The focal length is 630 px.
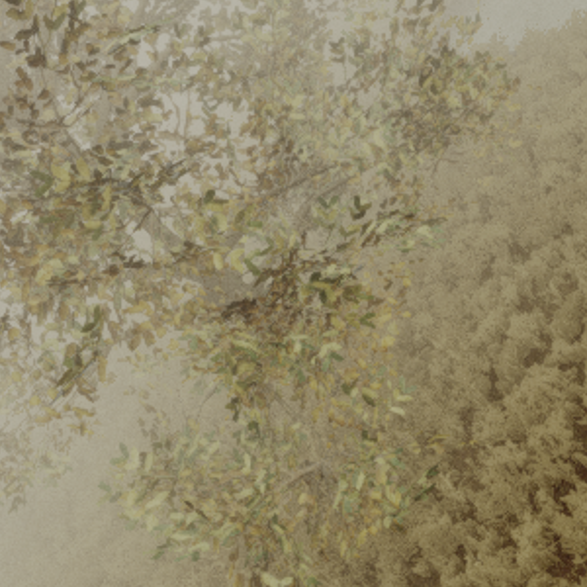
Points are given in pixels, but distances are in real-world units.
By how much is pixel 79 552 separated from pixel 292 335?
1044cm

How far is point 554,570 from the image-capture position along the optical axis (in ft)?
21.2

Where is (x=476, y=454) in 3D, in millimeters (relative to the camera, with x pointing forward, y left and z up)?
(8167, -2449, -2093)

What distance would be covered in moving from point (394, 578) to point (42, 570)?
991 centimetres

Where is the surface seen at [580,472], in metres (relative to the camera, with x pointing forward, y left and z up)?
(6.91, -3.27, -2.01)

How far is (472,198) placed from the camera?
38.2ft

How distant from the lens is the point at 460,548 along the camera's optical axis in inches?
294

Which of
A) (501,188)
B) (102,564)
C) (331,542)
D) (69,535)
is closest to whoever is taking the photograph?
(331,542)

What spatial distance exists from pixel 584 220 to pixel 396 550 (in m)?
5.38

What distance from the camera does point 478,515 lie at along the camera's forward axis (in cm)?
741

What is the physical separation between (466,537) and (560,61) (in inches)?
402

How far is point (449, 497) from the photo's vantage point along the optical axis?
25.5 feet

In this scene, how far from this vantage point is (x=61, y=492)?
16.2m

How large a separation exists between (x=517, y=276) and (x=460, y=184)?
127 inches

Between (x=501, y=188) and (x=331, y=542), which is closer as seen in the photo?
(x=331, y=542)

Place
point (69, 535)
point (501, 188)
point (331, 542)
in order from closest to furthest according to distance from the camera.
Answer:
point (331, 542) → point (501, 188) → point (69, 535)

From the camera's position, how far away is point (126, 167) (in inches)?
254

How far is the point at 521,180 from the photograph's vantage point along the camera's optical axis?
1100 cm

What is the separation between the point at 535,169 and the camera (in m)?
11.4

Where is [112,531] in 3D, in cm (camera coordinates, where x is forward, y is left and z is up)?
(1361, 355, -475)

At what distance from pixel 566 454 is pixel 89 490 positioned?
11.9 meters

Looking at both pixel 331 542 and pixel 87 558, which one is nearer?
pixel 331 542
